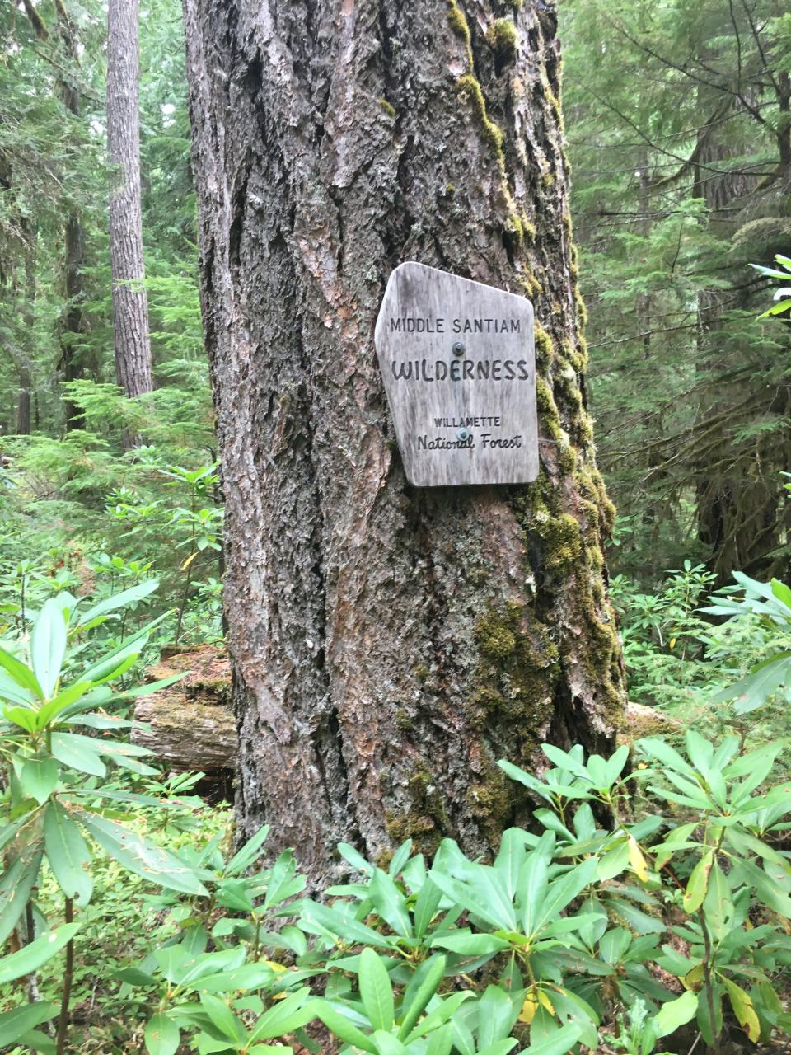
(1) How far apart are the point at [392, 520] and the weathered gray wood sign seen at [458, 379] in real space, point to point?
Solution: That's roughly 0.36 meters.
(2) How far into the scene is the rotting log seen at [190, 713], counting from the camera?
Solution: Maybe 2.99 meters.
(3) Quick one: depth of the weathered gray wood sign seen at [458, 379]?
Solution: I'd say 1.91 meters.
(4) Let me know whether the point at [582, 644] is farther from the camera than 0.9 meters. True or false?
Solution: True.
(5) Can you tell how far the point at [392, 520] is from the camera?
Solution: Roughly 1.90 meters.
